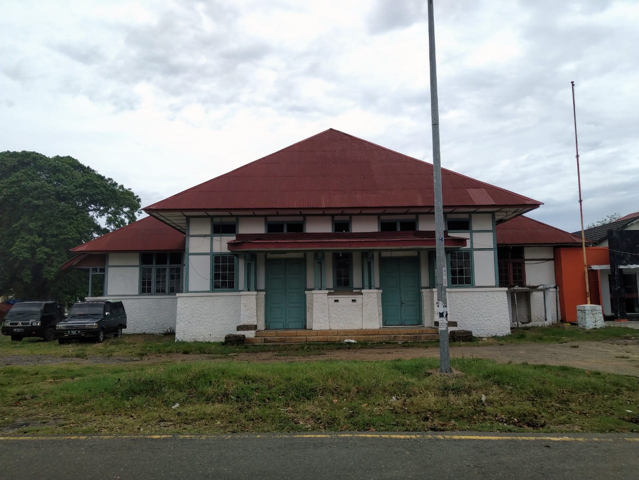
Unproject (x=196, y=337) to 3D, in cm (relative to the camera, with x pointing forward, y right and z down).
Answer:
(1800, -457, 364)

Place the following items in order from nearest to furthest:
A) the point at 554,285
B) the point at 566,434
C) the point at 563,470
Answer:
the point at 563,470, the point at 566,434, the point at 554,285

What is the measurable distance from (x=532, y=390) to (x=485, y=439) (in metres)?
2.49

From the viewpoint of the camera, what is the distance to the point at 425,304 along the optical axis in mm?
18547

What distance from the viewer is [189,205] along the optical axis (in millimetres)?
18094

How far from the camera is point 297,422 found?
693 centimetres

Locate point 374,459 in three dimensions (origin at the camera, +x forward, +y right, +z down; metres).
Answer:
(5.41, 0.62, 2.46)

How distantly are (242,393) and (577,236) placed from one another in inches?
858

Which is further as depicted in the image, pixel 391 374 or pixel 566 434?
pixel 391 374

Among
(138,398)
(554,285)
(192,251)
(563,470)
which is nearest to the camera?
(563,470)

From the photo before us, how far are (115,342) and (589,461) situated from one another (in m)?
16.6

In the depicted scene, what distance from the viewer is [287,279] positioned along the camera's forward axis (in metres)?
18.8

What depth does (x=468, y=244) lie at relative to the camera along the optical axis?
1889 cm

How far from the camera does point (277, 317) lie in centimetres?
1862

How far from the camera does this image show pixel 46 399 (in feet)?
26.9

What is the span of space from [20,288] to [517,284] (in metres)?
28.2

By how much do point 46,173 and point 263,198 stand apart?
63.6 feet

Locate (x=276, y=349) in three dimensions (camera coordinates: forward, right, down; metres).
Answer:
(15.15, -1.34, 3.44)

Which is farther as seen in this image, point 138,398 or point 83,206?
point 83,206

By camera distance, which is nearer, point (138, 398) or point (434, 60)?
point (138, 398)

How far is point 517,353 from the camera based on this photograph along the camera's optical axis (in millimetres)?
13016

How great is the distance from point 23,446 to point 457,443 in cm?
537

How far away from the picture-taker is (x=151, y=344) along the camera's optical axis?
56.1 feet
